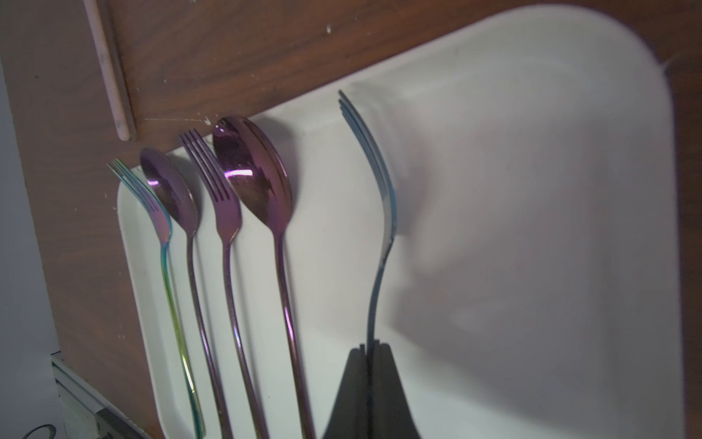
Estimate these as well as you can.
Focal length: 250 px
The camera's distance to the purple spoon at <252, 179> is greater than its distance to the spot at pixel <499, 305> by 1.0 inches.
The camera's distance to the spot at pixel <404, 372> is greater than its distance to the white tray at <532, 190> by 1.2 inches.
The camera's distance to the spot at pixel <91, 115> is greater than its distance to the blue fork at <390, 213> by 5.0 inches.
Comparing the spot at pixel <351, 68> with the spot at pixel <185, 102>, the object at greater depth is the spot at pixel <185, 102>.
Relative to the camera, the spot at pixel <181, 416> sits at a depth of 8.5 inches.
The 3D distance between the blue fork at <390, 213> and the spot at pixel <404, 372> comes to 2.8 inches.
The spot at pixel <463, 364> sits 4.0 inches from the camera.
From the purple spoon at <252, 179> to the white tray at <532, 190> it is 4.5 inches.
